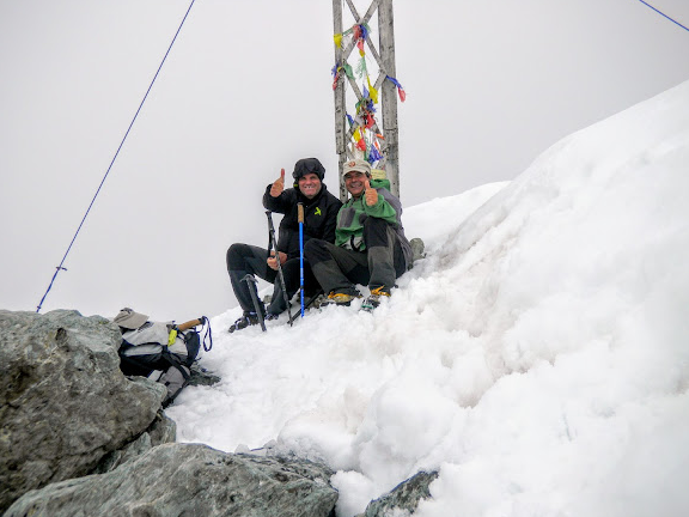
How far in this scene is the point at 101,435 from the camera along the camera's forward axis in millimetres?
2671

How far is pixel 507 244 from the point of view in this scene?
12.1 feet

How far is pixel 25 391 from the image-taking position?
2.43 meters

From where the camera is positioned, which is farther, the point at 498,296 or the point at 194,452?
the point at 498,296

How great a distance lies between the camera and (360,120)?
21.6ft

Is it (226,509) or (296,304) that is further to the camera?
(296,304)

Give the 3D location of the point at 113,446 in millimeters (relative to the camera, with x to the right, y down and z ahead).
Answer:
(-1375, 1118, 2741)

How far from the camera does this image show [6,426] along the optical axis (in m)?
2.34

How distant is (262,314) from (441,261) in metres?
2.35

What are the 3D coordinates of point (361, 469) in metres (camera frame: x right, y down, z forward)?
(0.08, 1.01, 2.23)

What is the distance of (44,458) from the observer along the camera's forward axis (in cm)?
243

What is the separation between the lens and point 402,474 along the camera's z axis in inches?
80.0

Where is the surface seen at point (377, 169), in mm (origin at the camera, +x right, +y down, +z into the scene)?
(446, -1209, 6247)

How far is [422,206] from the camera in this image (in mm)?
7809

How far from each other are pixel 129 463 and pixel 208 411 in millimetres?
1613

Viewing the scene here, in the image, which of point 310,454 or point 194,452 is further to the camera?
point 310,454

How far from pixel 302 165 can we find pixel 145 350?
309 cm

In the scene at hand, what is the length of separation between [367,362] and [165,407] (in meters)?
1.66

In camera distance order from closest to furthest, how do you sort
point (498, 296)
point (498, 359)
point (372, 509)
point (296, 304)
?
point (372, 509) < point (498, 359) < point (498, 296) < point (296, 304)

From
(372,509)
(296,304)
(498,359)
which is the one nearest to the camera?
(372,509)

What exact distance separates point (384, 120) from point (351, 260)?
2260 mm

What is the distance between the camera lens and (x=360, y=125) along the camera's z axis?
259 inches

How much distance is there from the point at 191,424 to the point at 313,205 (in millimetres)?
3348
